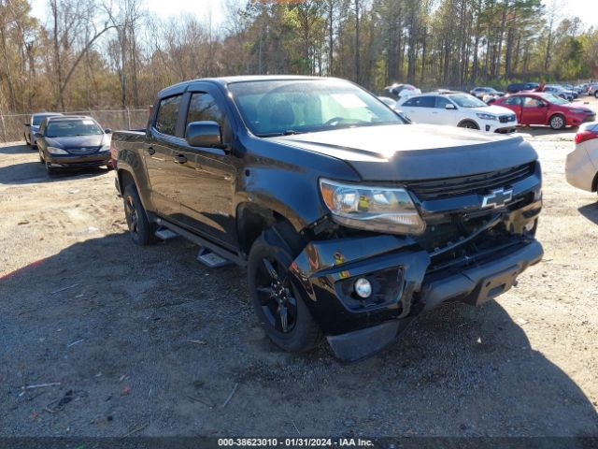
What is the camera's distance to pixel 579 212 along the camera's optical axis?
657 centimetres

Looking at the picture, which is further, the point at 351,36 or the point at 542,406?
the point at 351,36

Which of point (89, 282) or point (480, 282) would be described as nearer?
point (480, 282)

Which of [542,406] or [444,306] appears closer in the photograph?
[542,406]

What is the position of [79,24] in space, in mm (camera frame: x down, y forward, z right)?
(-16185, 39250, -17777)

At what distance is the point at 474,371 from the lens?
3.12 m

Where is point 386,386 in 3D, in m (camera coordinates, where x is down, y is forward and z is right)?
(1.02, 3.04, 0.55)

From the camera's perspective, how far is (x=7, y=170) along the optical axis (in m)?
15.2

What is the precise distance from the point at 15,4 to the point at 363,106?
39925 millimetres

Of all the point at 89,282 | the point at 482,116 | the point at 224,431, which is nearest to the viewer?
the point at 224,431

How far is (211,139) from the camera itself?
11.8 feet

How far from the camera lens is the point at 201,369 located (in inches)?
132

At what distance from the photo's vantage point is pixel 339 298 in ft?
9.02

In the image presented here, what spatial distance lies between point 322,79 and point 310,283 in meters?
2.56

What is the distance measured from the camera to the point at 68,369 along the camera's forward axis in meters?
3.44

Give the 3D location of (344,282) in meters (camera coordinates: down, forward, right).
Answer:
(0.32, 2.73, 0.26)

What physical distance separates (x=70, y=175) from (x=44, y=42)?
31.2 meters

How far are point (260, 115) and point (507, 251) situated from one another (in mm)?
2097

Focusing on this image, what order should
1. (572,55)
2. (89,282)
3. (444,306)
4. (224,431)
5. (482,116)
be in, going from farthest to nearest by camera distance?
(572,55), (482,116), (89,282), (444,306), (224,431)

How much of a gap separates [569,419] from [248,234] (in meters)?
2.40

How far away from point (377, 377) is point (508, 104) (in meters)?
20.1

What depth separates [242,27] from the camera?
47.2m

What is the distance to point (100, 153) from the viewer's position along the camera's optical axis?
43.8 feet
